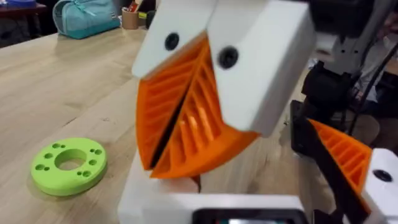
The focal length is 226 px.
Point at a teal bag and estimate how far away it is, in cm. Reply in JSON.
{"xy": [84, 15], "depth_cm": 66.4}
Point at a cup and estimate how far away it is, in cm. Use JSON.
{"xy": [129, 18], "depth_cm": 80.4}
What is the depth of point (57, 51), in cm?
59.0
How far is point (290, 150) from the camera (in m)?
0.429
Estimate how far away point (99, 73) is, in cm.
53.8
